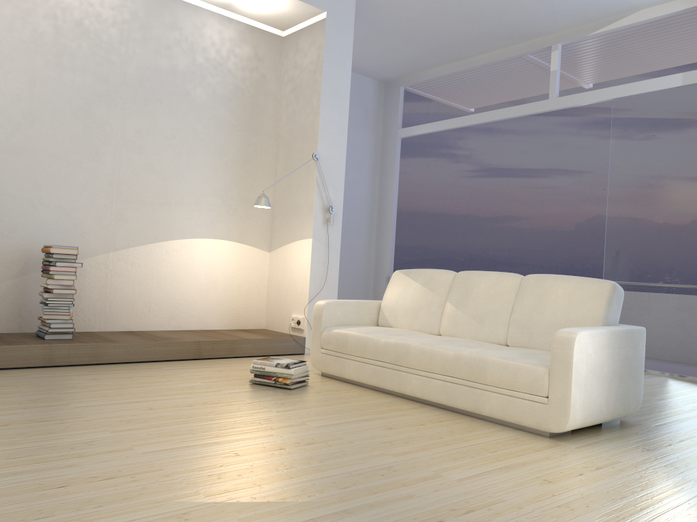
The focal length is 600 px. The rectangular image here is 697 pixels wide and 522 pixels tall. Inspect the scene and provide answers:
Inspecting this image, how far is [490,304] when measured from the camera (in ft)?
13.5

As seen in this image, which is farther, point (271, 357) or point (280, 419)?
point (271, 357)

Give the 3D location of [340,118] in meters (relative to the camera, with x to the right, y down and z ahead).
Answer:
(-0.08, -1.38, 5.83)

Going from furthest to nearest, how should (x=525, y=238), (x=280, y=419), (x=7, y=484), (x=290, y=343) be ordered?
(x=525, y=238)
(x=290, y=343)
(x=280, y=419)
(x=7, y=484)

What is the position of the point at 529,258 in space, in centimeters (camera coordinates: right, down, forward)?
(345, -5, 1147)

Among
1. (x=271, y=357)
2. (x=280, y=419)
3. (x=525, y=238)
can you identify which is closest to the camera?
(x=280, y=419)

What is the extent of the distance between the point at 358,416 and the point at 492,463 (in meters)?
0.92

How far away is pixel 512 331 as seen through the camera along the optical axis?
3.93 metres

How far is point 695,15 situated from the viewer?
5.86 meters

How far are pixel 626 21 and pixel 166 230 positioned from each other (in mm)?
4999

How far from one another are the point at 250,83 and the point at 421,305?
2965mm

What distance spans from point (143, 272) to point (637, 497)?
14.0 ft

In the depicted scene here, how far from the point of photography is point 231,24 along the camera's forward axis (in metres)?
5.83

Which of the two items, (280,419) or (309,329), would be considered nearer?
(280,419)

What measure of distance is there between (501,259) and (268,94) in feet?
22.3

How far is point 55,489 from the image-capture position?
2.02 metres

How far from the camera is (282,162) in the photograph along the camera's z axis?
610cm

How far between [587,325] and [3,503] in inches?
119

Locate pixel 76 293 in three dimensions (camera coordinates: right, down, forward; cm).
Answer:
(-224, 27, 497)

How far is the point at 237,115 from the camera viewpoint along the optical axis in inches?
233

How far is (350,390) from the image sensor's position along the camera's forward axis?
4045 millimetres

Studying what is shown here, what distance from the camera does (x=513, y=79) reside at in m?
8.05

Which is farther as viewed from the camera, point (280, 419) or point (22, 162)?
point (22, 162)
